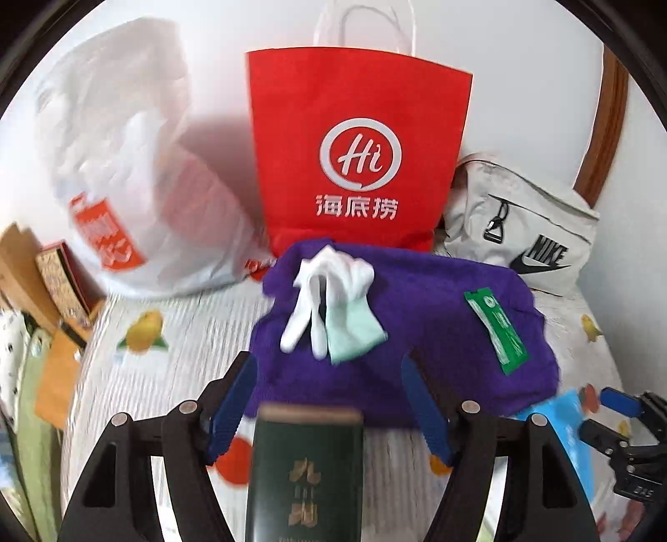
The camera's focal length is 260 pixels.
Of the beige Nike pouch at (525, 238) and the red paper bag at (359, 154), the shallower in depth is the red paper bag.
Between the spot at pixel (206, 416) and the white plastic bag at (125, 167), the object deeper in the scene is the white plastic bag at (125, 167).
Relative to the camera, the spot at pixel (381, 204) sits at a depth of 28 cm.
